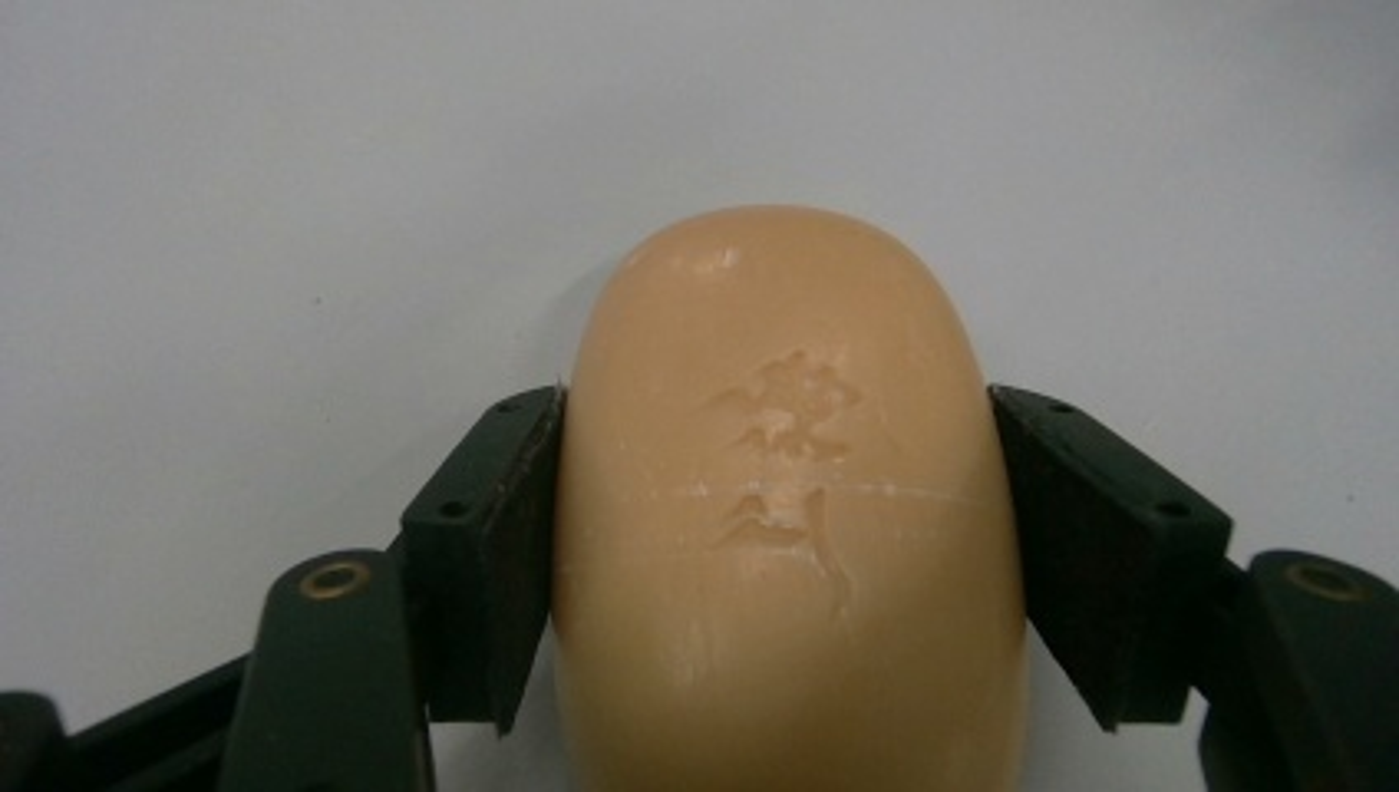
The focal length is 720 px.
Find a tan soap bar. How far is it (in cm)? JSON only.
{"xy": [790, 612], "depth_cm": 6.8}
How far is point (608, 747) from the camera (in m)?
0.070
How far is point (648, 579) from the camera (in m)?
0.071
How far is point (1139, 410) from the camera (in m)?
0.117
